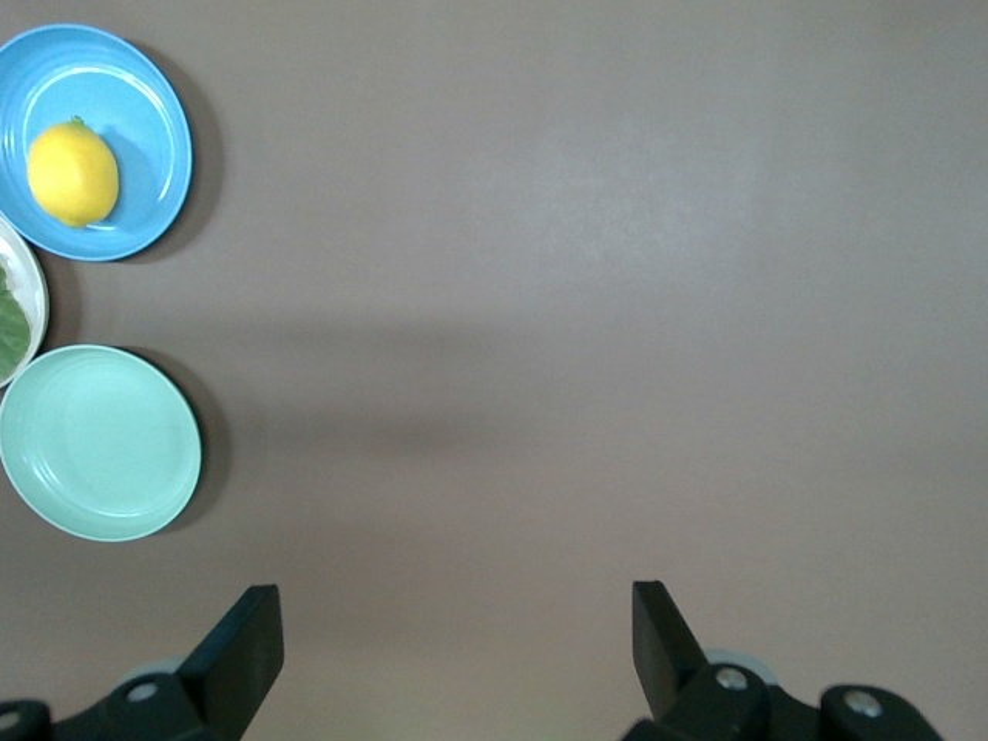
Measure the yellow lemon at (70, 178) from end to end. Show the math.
Physical span ≈ 7.5 cm
Opposite edges: (42, 207), (105, 143)
Span in pixels = √((105 − 42)² + (207 − 143)²) = 90 px
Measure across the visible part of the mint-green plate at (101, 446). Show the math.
Physical span ≈ 19.7 cm
Opposite edges: (101, 346), (101, 539)
Span in pixels = 539 − 346 = 193 px
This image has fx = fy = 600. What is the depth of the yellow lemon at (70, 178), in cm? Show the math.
Depth = focal length × physical span ÷ span in pixels = 600 × 7.5 ÷ 90 = 50.0 cm
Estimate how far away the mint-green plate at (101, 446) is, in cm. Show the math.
Depth = focal length × physical span ÷ span in pixels = 600 × 19.7 ÷ 193 = 61.2 cm
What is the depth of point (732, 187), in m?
0.54
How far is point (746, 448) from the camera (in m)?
0.58
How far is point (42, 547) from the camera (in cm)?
62.5
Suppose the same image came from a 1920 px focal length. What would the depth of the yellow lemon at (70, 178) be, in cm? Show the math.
Depth = focal length × physical span ÷ span in pixels = 1920 × 7.5 ÷ 90 = 160.0 cm
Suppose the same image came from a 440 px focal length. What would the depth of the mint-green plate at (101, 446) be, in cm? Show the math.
Depth = focal length × physical span ÷ span in pixels = 440 × 19.7 ÷ 193 = 44.9 cm
